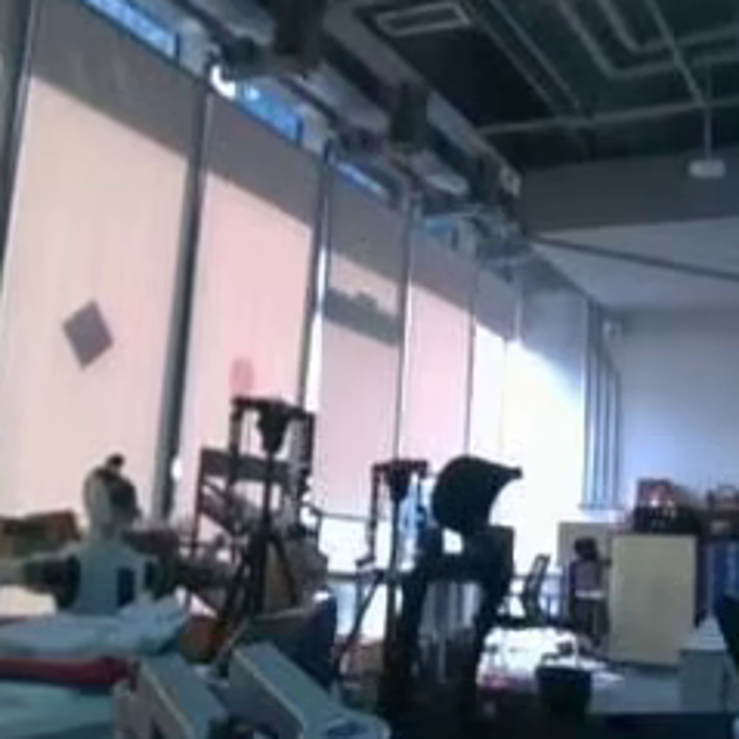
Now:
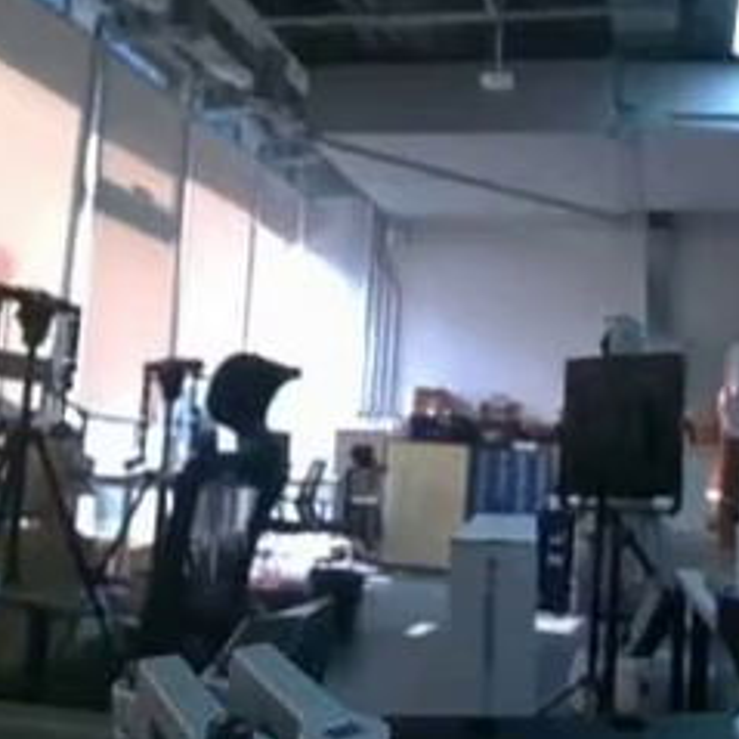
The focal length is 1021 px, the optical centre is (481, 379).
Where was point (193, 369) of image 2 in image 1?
[418, 469]
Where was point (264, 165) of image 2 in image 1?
[480, 266]
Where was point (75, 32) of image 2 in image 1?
[306, 157]
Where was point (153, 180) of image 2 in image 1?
[376, 288]
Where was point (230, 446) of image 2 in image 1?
[455, 547]
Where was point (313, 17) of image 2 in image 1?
[523, 122]
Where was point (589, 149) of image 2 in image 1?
out of view
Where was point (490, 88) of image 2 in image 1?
[700, 175]
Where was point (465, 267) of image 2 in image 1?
[684, 355]
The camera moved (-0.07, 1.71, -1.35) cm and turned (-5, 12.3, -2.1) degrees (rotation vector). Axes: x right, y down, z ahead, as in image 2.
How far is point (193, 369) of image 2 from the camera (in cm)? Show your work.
Same point in image 1: (418, 469)
Lens distortion: small
With the camera's turn undone = (418, 469) rotated by (5, -12.3, 2.1) degrees = (190, 374)
Shift in y = 374 − 369 = 5 px, too small to triangulate
Depth ≈ 394.3 cm
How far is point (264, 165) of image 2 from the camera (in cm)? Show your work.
Same point in image 1: (480, 266)
Lens distortion: small
With the camera's turn undone = (480, 266) rotated by (5, -12.3, 2.1) degrees = (262, 167)
Shift in x = 262 − 264 = -2 px, too small to triangulate
Depth ≈ 830.1 cm
